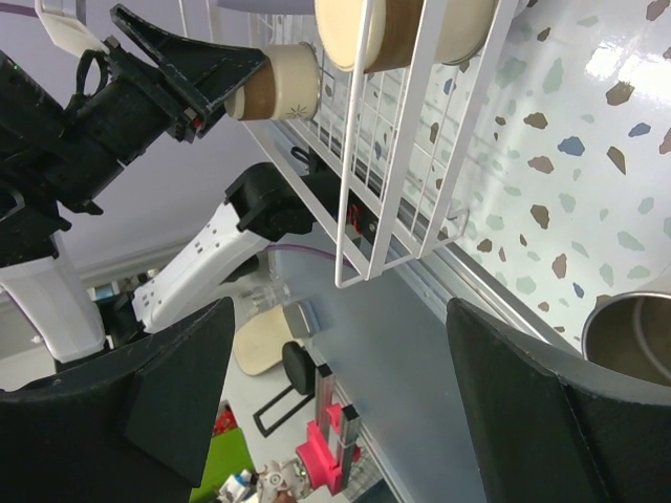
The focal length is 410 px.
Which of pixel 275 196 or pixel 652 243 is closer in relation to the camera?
pixel 652 243

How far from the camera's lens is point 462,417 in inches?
18.90

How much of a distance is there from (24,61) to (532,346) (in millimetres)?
684

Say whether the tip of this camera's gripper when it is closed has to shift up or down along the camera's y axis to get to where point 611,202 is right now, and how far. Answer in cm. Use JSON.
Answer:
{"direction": "up", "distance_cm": 5.3}

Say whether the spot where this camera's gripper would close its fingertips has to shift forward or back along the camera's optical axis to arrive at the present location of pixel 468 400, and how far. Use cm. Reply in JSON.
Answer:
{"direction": "back", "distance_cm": 2.6}

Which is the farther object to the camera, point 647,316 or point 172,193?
point 172,193

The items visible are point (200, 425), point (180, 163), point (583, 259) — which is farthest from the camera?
point (180, 163)

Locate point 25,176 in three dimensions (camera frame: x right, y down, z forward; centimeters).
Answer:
(-26.0, -6.6, 33.3)

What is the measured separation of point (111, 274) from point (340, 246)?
64.8 centimetres

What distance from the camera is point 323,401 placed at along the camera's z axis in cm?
93.7

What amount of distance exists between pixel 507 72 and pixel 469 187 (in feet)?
0.326

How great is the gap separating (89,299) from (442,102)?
0.425 metres

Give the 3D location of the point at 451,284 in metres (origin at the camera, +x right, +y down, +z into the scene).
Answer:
(0.111, 0.028, 0.427)

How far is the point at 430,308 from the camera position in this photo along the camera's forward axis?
469mm

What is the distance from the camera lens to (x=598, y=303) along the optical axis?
0.944ft

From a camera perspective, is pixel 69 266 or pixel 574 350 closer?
pixel 574 350

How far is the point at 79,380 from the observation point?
0.244ft

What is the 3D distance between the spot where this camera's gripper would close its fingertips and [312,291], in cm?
67.9

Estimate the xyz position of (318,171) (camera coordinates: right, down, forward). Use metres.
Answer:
(-0.036, -0.122, 0.581)

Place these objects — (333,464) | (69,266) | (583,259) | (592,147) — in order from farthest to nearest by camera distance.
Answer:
1. (333,464)
2. (69,266)
3. (583,259)
4. (592,147)

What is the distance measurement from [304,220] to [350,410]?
1.553 feet

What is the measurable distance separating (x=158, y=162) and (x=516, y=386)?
0.735 meters

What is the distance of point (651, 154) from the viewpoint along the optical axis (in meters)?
0.230

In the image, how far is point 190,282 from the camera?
1.648 ft

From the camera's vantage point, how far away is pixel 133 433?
78 mm

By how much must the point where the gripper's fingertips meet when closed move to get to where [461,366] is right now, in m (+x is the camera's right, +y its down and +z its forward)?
(0.038, 0.016, -0.021)

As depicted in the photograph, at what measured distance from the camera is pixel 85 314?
449 millimetres
